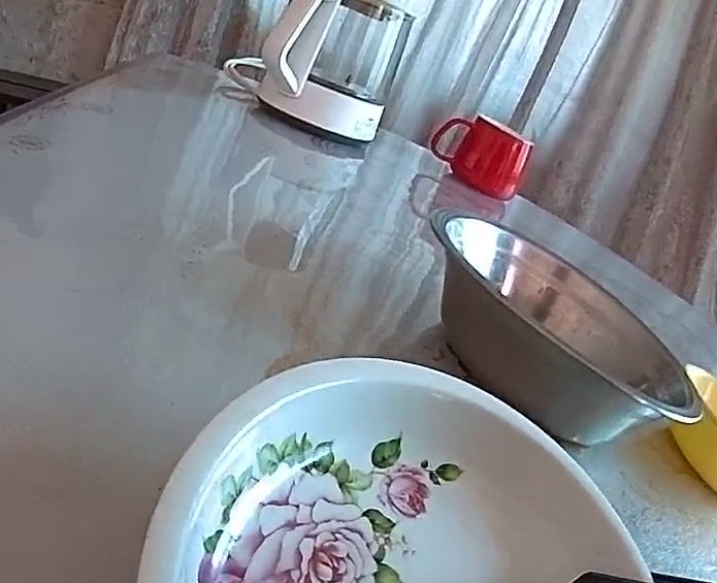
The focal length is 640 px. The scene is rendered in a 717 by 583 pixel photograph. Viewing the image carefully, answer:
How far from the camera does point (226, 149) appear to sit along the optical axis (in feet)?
1.549

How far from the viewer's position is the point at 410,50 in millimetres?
1787

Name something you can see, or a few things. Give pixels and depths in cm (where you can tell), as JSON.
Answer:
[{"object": "red mug", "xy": [488, 156], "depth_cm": 75.6}, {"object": "glass kettle", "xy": [338, 58]}, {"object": "steel basin", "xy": [555, 336]}]

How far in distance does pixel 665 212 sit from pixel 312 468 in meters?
1.923

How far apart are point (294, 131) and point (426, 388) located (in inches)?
19.54

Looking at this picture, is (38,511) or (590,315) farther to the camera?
(590,315)

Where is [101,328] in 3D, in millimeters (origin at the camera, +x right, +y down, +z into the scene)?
(-90, 11, 211)

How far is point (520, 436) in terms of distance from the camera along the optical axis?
18.1cm

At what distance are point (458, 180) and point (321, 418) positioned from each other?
652 millimetres

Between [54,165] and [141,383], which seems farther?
[54,165]

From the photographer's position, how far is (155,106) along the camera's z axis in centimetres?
51.8

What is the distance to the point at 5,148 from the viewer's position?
0.324m

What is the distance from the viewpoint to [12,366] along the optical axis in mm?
174

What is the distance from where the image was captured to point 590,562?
0.550 feet

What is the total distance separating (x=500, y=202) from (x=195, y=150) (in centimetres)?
44.9

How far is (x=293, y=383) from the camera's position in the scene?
0.155 meters

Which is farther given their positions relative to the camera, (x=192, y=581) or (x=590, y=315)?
(x=590, y=315)

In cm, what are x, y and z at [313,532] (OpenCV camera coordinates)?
(-1.0, 6.0, 15.0)
